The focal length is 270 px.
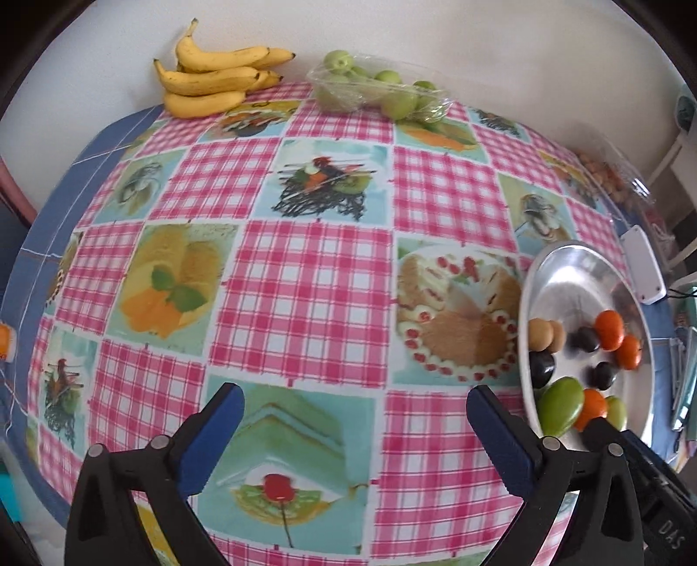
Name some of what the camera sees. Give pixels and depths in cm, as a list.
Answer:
- worktop [314, 279]: 19.5 cm

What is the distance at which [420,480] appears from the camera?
0.479 feet

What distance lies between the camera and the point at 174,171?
0.774 feet

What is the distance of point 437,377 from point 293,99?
410mm

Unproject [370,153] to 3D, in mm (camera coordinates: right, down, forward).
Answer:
(18, -163, 252)

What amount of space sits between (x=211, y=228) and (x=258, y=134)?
0.487 ft

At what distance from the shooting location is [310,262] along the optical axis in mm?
200

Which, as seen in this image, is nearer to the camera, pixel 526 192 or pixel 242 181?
pixel 242 181

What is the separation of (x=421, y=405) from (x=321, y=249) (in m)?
0.136

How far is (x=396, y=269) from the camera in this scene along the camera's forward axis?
202mm

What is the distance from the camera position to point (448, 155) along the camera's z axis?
262 millimetres

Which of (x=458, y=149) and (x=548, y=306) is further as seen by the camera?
(x=458, y=149)

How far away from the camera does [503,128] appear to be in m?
0.317

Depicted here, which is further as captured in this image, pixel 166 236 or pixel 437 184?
pixel 437 184

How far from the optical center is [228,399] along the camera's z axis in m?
0.090

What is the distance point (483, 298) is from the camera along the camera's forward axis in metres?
0.198

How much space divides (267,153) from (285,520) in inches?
13.05

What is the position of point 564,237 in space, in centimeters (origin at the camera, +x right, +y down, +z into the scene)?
(24.9, -8.2, 23.6)
